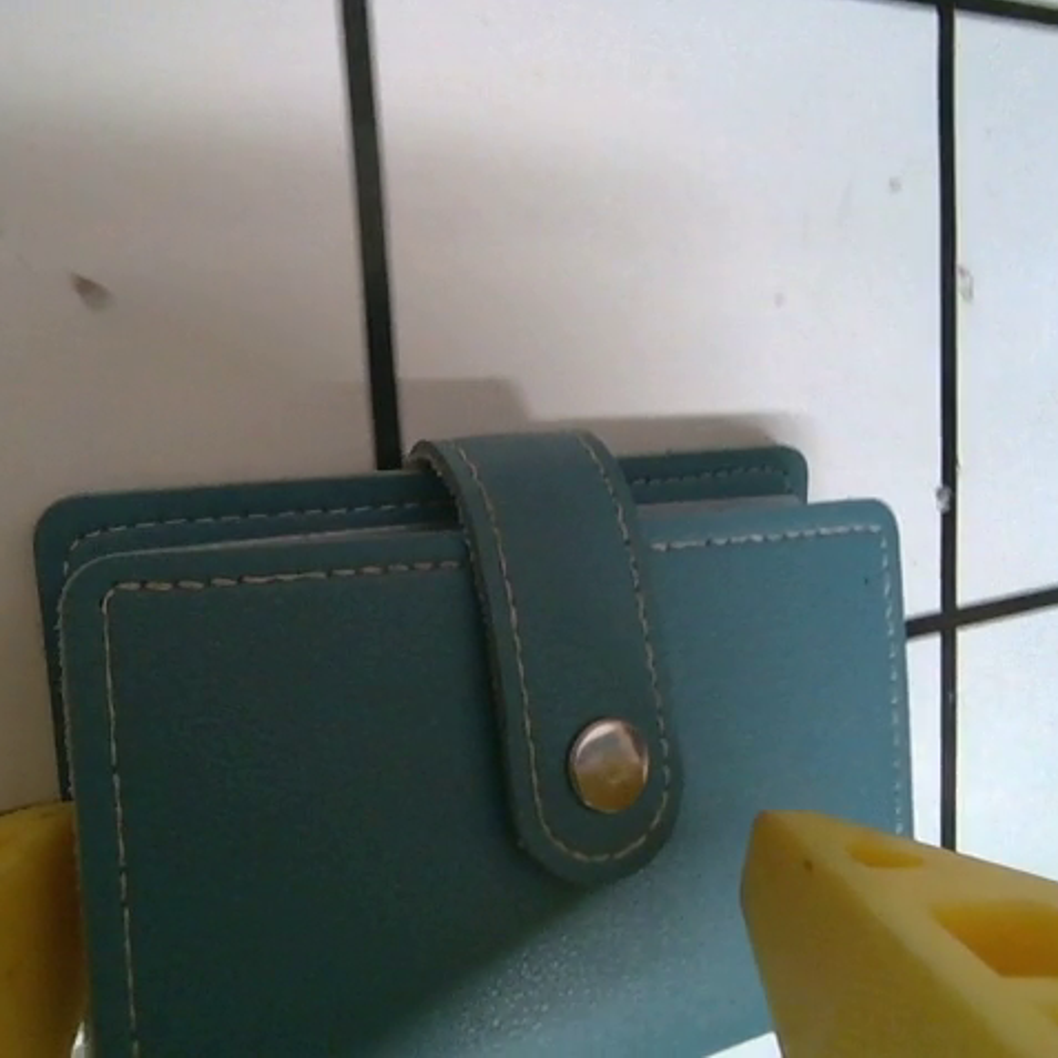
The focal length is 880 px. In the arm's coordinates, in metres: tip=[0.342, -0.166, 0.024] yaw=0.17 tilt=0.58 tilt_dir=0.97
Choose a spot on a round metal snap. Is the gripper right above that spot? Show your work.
Round metal snap: at (608, 764)
Spot straight below the gripper: (426, 850)
Gap right in the image ≈ 0.012 m
Gap up in the image ≈ 0.012 m
Image right, in the arm's axes = (cos(yaw), sin(yaw)) = (cos(0.17), sin(0.17)) = (0.986, 0.169)
Image up, in the arm's axes = (-sin(yaw), cos(yaw)) = (-0.169, 0.986)
Move = gap right * image right + gap up * image up = 0.012 * (0.986, 0.169) + 0.012 * (-0.169, 0.986) = (0.010, 0.014) m
Goal = tip + move = (0.342, -0.166) + (0.010, 0.014) = (0.352, -0.152) m
Distance to move = sqrt(0.010^2 + 0.014^2) = 0.017 m
Lined up (within 0.02 m)? 0.017 < 0.02, so yes
